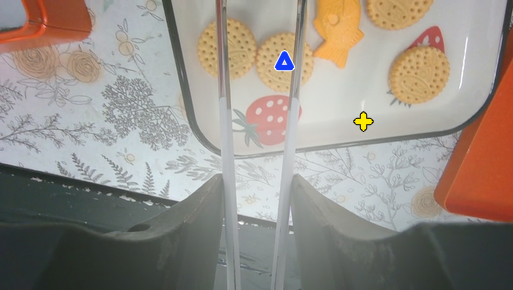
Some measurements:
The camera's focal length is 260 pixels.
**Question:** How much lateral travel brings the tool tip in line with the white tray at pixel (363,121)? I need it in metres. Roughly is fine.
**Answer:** Measured sideways from the fingers, the position of the white tray at pixel (363,121) is 0.10 metres right.

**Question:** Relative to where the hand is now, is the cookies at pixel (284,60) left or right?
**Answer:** Compared with the jaws, the cookies at pixel (284,60) is off to the right.

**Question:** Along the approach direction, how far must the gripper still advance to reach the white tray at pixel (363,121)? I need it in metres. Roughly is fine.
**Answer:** In the pointing direction, the distance still to close between the jaws and the white tray at pixel (363,121) is 0.10 metres.

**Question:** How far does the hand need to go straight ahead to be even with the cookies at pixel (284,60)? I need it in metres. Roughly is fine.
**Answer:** The axial distance from the jaws to the cookies at pixel (284,60) is 0.11 metres.

